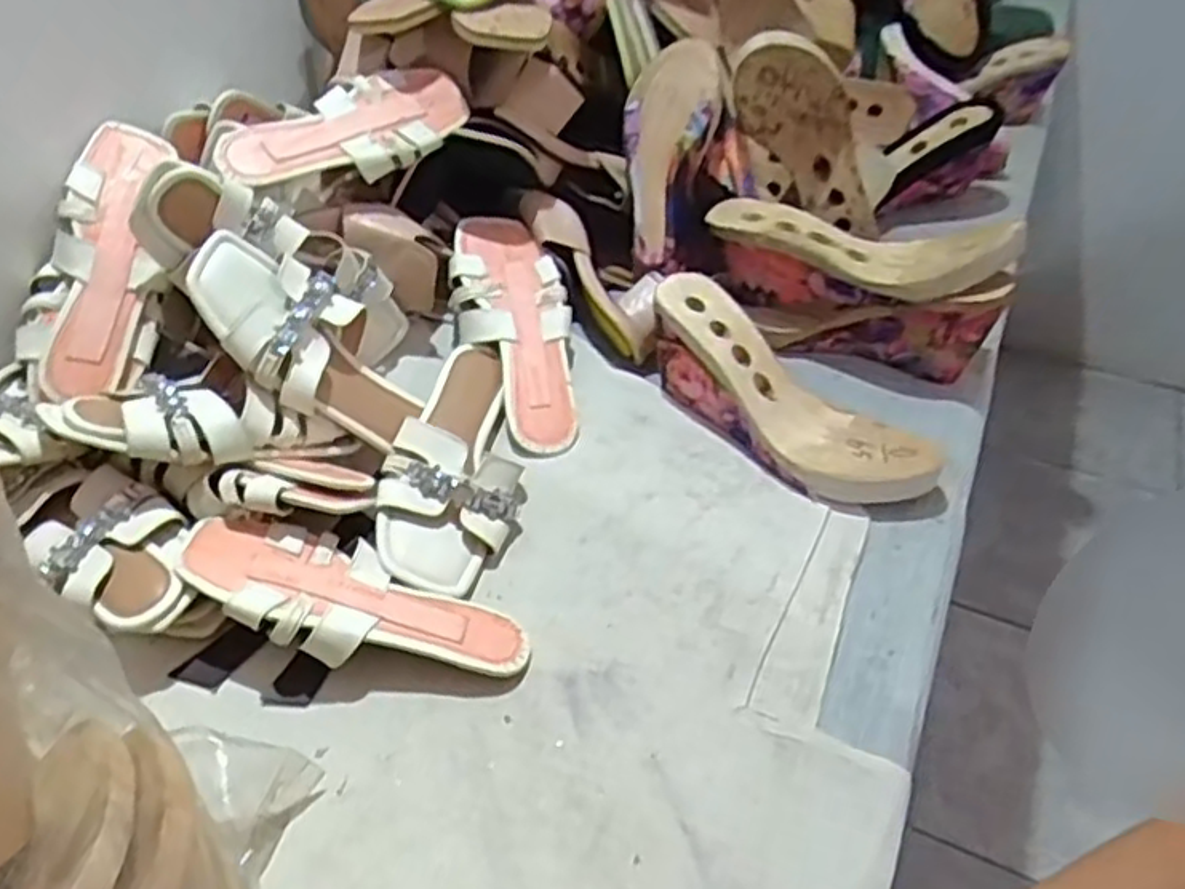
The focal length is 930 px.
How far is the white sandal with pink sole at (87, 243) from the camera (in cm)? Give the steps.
Edge pixels: (144, 129), (57, 401)
Real size ≈ 22.1 cm
Size in pixels = √((144 − 57)² + (401 − 129)²) = 286 px
Depth = focal length × real size / size in pixels = 930 × 22.1 / 286 = 71.9 cm
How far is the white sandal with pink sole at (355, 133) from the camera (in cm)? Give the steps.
Edge pixels: (226, 178), (451, 78)
Real size ≈ 21.3 cm
Size in pixels = √((451 − 226)² + (178 − 78)²) = 246 px
Depth = focal length × real size / size in pixels = 930 × 21.3 / 246 = 80.5 cm
